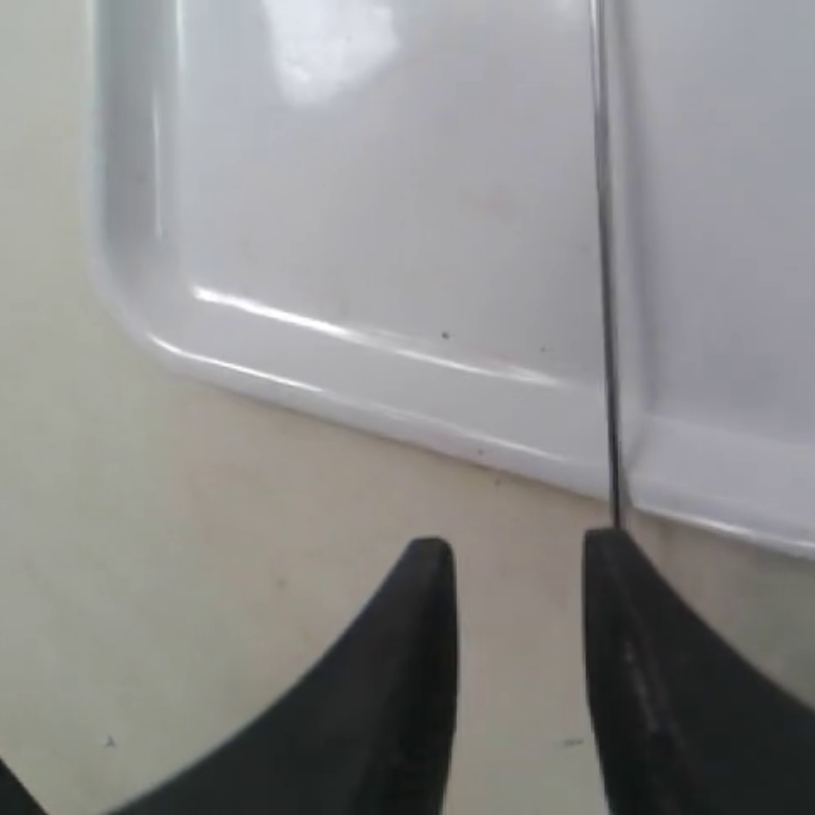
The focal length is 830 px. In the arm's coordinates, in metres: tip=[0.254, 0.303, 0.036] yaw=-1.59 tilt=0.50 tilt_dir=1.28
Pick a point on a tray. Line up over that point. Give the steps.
Tray: pixel (340, 204)
Spot straight below the gripper: (618, 511)
Gap right in the picture ≈ -0.066 m
Gap up in the picture ≈ 0.054 m
Picture right, in the arm's axes = (cos(yaw), sin(yaw)) = (cos(-1.59), sin(-1.59)) = (-0.019, -1.000)
Picture up, in the arm's axes = (-sin(yaw), cos(yaw)) = (1.000, -0.019)
Move = gap right × picture right + gap up × picture up = -0.066 × (-0.019, -1.000) + 0.054 × (1.000, -0.019) = (0.055, 0.065) m
Target = tip + move = (0.254, 0.303) + (0.055, 0.065) = (0.309, 0.368) m
Length of the move = √(0.055² + 0.065²) = 0.085 m
Lined up to begin with (within 0.02 m)? 0.085 ≥ 0.02, so no
